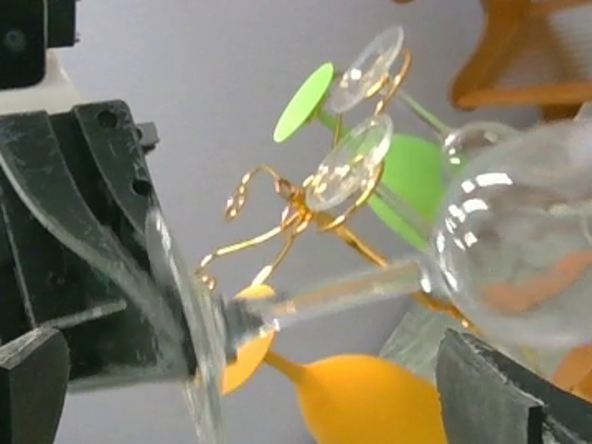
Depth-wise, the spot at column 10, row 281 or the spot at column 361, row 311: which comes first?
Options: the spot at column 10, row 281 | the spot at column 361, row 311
the spot at column 10, row 281
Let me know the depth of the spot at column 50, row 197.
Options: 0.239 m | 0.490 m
0.239 m
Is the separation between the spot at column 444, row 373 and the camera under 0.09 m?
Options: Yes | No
No
